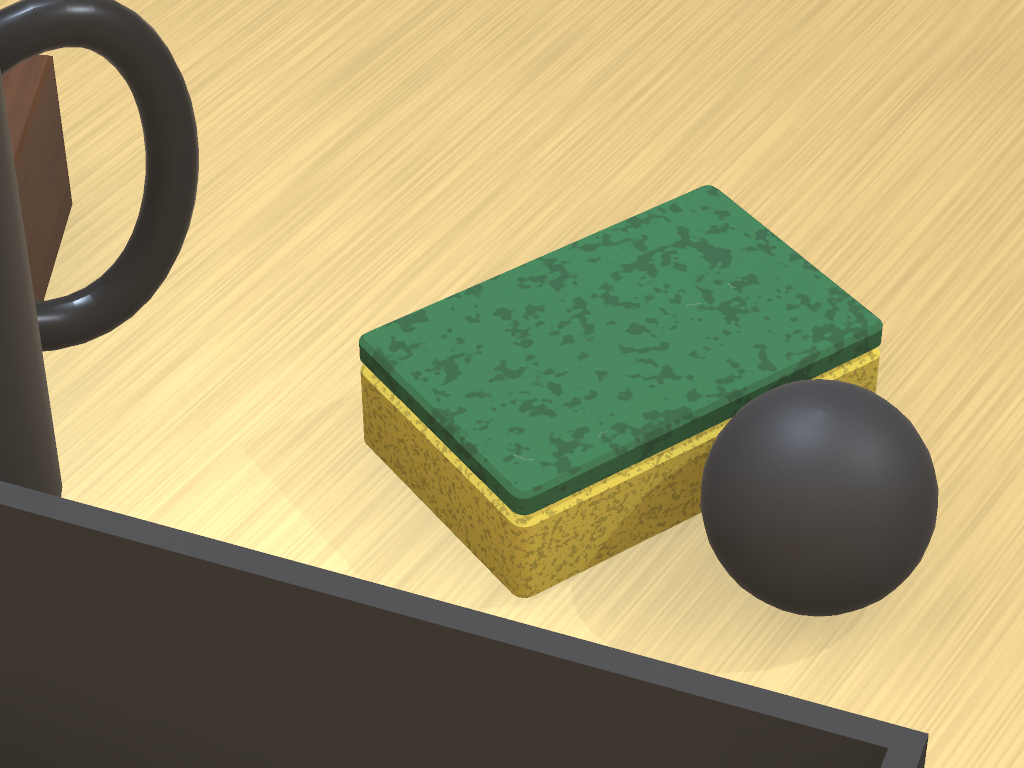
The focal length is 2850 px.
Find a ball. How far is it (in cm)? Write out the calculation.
Location: (819, 497)
Edges: (713, 444), (925, 550)
Size in the image = √((925 − 713)² + (550 − 444)²) = 237 px
Real size ≈ 4.2 cm
Distance = focal length × real size / size in the image = 2850 × 4.2 / 237 = 50.5 cm
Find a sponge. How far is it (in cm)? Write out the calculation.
Location: (600, 382)
Edges: (407, 485), (827, 277)
Size in the image = √((827 − 407)² + (485 − 277)²) = 469 px
Real size ≈ 9.1 cm
Distance = focal length × real size / size in the image = 2850 × 9.1 / 469 = 55.3 cm
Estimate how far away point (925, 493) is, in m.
0.50
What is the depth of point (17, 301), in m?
0.51
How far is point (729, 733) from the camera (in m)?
0.41
